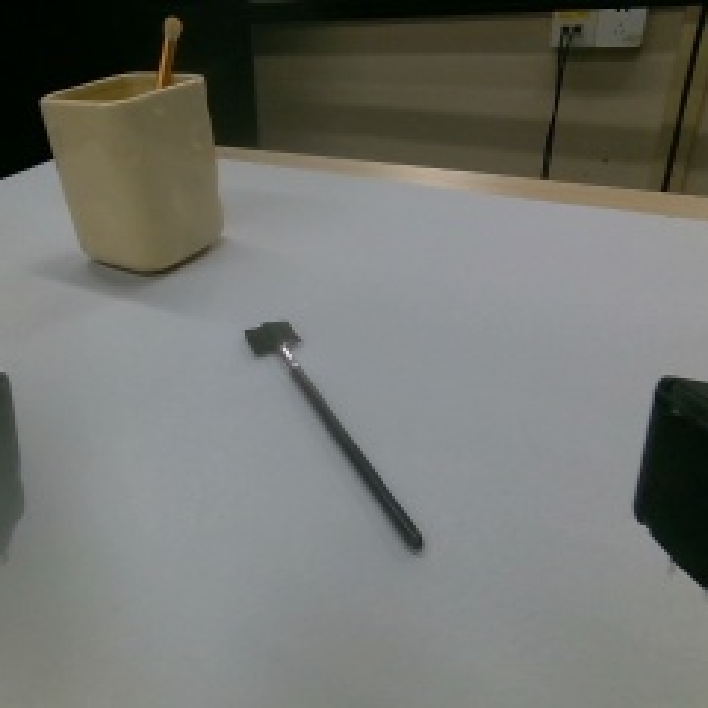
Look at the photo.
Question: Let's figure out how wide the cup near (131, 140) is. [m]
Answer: 0.098 m.

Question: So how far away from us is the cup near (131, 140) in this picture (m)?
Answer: 0.366 m.

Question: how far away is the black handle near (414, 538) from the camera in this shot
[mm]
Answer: 215 mm.

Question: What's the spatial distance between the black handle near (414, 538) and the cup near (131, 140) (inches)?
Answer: 10.7 in.

